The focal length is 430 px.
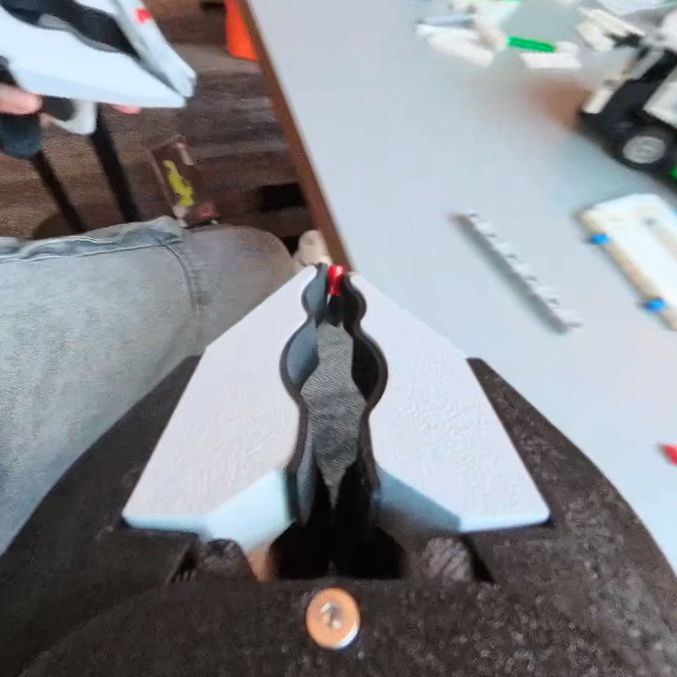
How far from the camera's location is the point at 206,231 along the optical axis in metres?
0.40

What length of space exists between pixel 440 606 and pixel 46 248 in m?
0.40

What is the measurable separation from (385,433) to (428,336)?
0.104 ft

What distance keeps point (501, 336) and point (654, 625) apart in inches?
6.72

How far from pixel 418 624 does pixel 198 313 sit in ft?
1.06

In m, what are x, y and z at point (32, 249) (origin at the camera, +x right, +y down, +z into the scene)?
(-0.249, -0.073, 0.349)

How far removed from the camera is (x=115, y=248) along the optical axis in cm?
38.2

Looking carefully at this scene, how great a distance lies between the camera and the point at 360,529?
12.5 centimetres

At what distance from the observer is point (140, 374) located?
12.68 inches

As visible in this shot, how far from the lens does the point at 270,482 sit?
7.0 cm

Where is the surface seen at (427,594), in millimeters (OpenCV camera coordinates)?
(11, 30, 53)

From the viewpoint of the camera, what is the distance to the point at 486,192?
0.26 m

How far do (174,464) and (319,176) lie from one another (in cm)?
21.0

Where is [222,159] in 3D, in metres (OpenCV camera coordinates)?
(-0.345, -0.531, 1.254)

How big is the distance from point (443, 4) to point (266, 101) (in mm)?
1195

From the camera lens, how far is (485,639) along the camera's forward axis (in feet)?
0.16

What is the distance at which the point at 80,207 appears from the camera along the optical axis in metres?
1.10

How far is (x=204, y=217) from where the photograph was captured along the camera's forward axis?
0.96 metres
